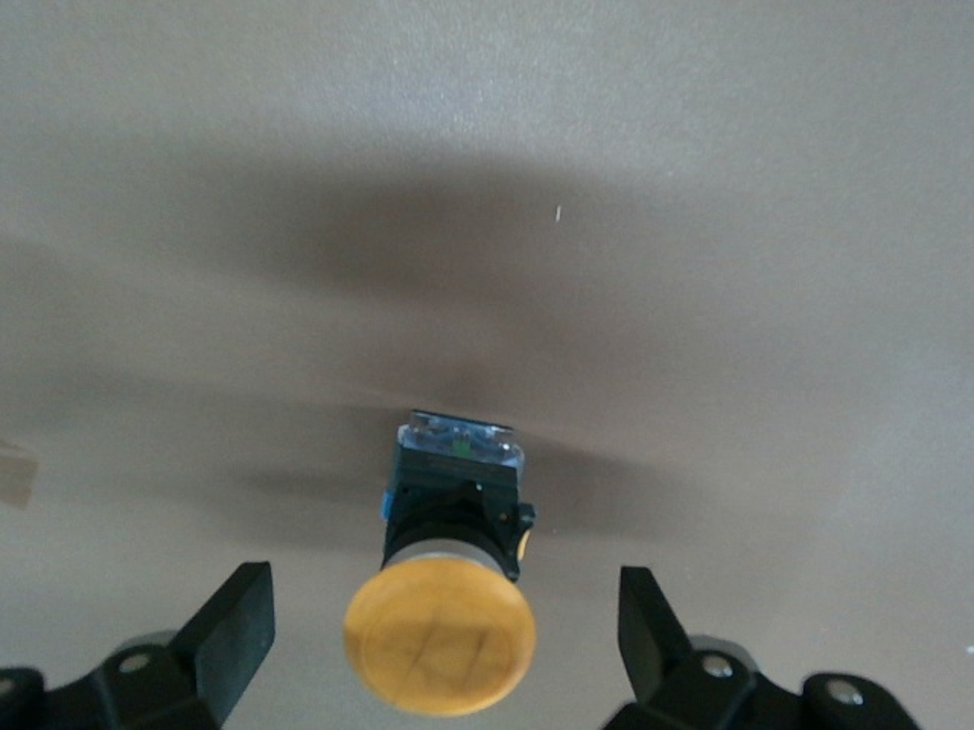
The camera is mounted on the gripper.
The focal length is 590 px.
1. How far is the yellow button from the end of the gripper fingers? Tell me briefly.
51 mm.
